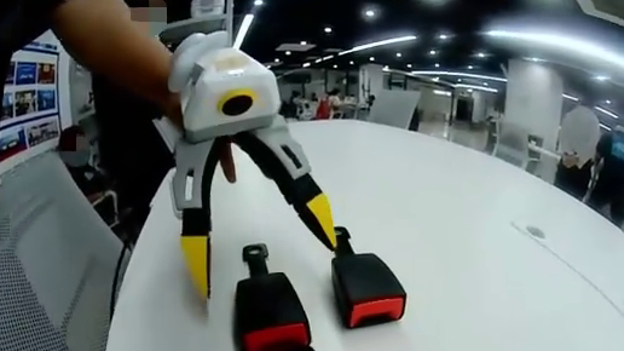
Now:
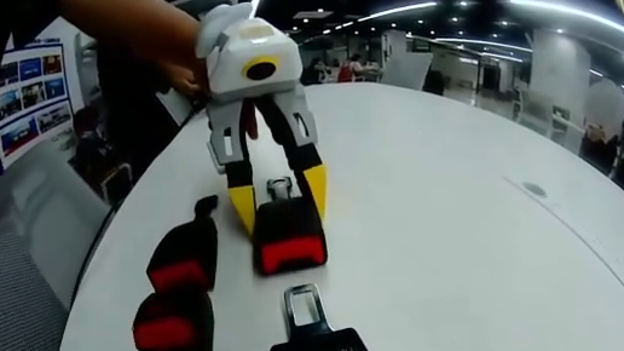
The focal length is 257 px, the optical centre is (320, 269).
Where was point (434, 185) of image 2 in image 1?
[457, 235]
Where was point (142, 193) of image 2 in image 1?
[160, 227]
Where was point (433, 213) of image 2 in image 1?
[465, 261]
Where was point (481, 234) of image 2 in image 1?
[502, 276]
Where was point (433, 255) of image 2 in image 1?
[476, 297]
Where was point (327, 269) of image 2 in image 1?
[405, 314]
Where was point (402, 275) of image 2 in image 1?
[460, 315]
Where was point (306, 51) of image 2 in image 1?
[285, 84]
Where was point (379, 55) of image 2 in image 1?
[356, 89]
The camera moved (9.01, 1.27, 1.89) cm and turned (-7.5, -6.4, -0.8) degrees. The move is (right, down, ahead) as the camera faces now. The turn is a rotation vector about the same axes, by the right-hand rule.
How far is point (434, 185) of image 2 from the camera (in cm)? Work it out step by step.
In image 1: (457, 235)
Lens distortion: too large to triangulate
Estimated depth ≈ 26.2 cm
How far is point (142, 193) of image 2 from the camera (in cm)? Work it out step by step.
In image 1: (160, 227)
Lens distortion: too large to triangulate
Estimated depth ≈ 35.4 cm
